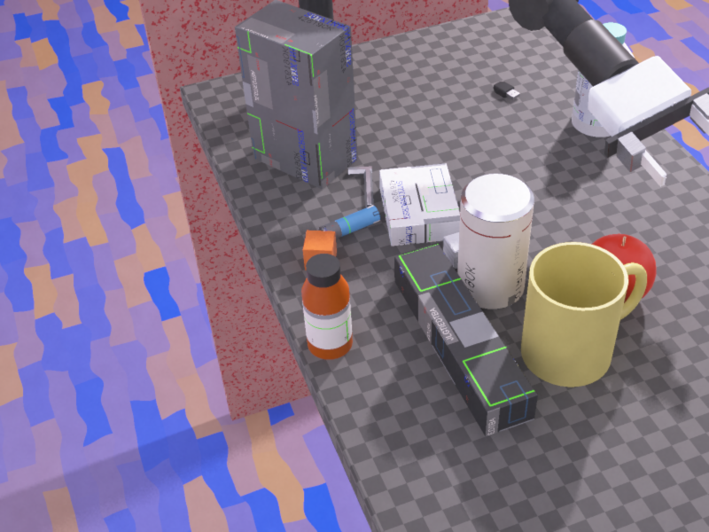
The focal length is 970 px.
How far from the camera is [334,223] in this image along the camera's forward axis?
1.016 meters

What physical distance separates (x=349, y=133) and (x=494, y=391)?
38.1 centimetres

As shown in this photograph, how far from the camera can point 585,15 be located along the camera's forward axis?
0.977 meters

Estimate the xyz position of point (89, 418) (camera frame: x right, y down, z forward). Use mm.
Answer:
(-544, 311, 1990)

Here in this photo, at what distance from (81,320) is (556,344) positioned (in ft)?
5.124

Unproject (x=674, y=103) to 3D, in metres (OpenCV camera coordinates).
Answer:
(0.299, -0.152, 0.908)

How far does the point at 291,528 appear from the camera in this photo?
1789 millimetres

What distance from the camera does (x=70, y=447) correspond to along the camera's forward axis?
1.940m

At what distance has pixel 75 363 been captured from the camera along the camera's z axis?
209.5cm

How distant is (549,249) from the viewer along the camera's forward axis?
2.809ft

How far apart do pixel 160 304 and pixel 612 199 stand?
1.374 meters

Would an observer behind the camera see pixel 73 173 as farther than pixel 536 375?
Yes

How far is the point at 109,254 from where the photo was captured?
2339 mm

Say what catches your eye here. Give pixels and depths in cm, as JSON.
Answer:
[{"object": "can", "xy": [494, 238], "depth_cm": 87.4}, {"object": "box", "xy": [299, 91], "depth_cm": 100.7}, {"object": "mug", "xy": [572, 332], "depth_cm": 82.3}]

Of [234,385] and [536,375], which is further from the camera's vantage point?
[234,385]

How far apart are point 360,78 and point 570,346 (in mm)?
538

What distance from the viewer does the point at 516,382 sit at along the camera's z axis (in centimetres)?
83.4

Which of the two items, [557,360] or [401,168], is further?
[401,168]
